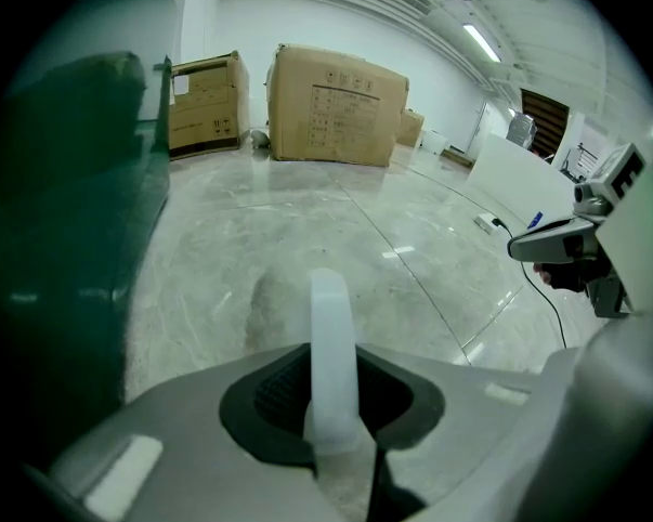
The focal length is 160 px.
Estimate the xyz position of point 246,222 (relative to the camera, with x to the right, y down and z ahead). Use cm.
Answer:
(-15.4, -7.4, 29.3)

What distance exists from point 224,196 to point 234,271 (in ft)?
0.848

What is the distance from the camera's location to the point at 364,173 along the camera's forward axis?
60.3cm

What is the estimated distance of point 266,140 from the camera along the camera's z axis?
30.42 inches

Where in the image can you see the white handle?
[331,342]

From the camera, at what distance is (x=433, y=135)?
2767mm

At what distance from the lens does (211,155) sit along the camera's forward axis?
2.152 feet

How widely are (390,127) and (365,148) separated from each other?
0.504 ft

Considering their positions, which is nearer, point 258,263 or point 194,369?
point 194,369

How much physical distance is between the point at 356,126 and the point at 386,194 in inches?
13.93

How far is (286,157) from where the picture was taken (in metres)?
0.592

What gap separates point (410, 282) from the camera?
245mm

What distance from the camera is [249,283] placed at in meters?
0.205

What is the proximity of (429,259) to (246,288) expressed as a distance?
1.058 ft

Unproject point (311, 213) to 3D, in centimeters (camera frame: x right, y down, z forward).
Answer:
(-3.2, -10.0, 34.0)

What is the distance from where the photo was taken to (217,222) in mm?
283

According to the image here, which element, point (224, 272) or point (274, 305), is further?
point (224, 272)

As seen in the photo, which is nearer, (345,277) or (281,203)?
(345,277)
